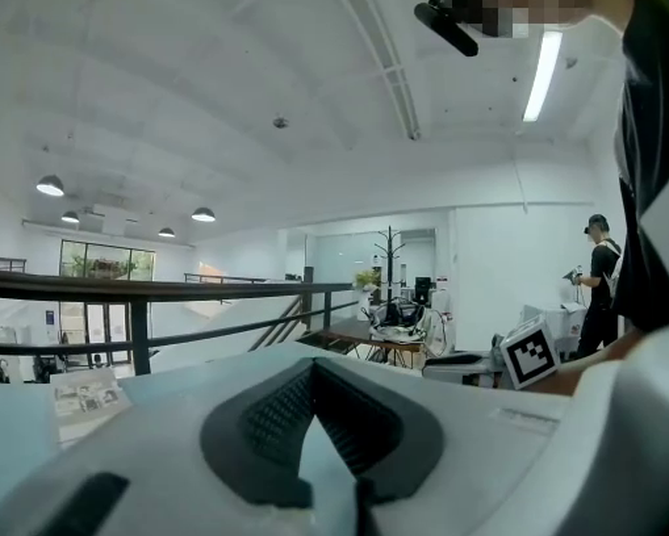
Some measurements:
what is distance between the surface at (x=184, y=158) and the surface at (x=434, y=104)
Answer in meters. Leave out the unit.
4.90
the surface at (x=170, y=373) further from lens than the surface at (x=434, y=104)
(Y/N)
N
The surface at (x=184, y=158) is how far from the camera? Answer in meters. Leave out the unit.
3.28
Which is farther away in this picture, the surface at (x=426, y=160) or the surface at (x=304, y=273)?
surface at (x=304, y=273)
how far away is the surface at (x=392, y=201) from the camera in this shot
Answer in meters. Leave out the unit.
3.12
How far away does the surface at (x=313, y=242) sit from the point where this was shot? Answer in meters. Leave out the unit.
5.32
